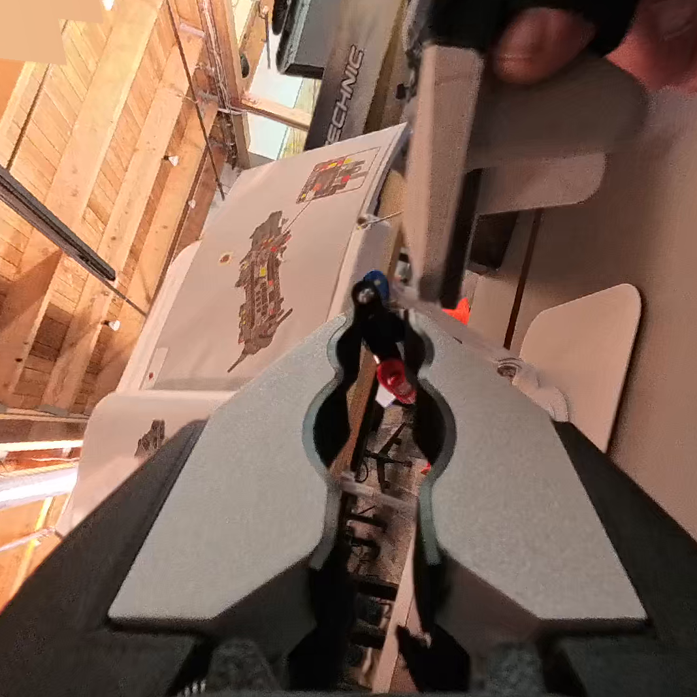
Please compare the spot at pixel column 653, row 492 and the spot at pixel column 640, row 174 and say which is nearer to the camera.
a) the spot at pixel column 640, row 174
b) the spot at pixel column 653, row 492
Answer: b
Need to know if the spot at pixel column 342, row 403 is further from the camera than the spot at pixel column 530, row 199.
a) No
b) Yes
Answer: a
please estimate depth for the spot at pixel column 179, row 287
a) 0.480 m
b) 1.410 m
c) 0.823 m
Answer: a
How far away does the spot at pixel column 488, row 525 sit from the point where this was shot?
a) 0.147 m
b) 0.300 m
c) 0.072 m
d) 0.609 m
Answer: c
